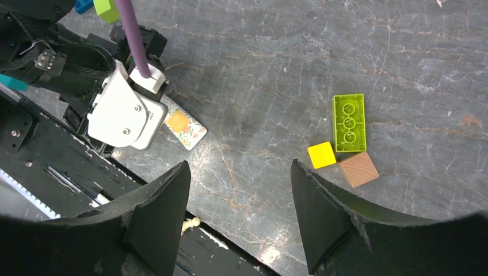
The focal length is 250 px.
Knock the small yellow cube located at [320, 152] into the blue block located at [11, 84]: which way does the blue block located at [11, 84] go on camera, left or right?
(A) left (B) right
A
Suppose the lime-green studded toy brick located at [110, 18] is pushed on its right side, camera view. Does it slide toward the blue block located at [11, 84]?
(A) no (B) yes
B
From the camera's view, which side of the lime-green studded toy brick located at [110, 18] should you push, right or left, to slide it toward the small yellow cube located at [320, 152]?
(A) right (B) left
B
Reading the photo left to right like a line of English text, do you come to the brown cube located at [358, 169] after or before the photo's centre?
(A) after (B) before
A
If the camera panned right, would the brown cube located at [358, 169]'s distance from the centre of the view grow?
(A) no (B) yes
A
